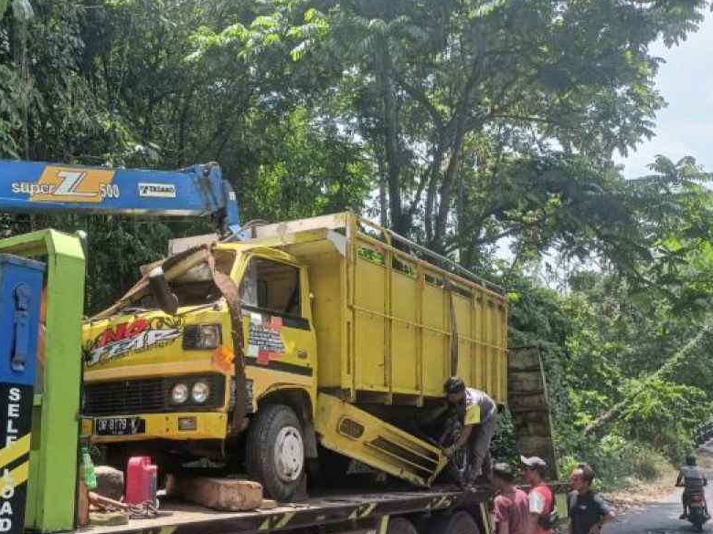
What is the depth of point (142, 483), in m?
5.176
